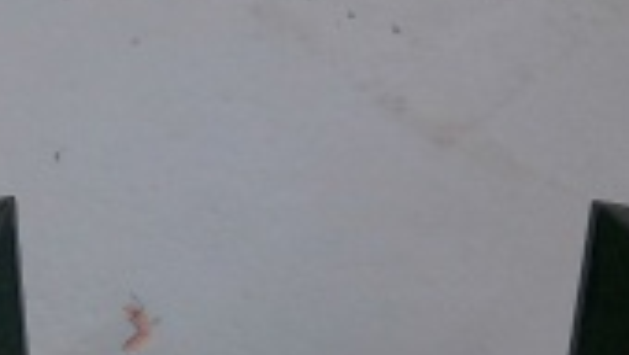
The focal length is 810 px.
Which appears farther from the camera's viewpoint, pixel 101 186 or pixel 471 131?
pixel 471 131

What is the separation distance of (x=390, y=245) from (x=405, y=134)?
0.122ft

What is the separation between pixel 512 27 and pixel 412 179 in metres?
0.071

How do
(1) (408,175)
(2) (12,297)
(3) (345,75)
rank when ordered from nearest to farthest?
(2) (12,297) < (1) (408,175) < (3) (345,75)

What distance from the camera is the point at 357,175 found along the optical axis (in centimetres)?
20.1

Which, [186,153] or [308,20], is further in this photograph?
[308,20]

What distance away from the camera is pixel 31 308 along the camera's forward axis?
0.166 metres

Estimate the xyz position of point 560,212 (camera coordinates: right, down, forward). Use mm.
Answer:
(58, 9, 199)

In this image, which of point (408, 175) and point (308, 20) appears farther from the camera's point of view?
point (308, 20)

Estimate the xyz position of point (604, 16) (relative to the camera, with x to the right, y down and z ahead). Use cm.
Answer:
(8.6, -4.8, 25.4)

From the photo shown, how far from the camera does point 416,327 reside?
173 millimetres

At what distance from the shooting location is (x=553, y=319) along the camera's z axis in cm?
17.9

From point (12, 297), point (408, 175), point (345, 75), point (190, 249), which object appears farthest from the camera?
point (345, 75)

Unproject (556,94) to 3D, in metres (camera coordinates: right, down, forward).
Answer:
(0.065, -0.022, 0.228)

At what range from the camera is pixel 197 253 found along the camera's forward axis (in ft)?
0.593

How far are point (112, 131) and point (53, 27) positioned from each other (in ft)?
0.156

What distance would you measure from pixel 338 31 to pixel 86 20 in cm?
7.4

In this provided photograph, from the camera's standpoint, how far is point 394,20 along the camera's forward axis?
0.244 meters

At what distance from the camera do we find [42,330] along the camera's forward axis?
0.535ft

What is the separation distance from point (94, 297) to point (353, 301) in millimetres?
56

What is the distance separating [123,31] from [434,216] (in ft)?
0.342

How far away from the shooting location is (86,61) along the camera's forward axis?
221mm

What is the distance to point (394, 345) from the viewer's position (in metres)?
0.170
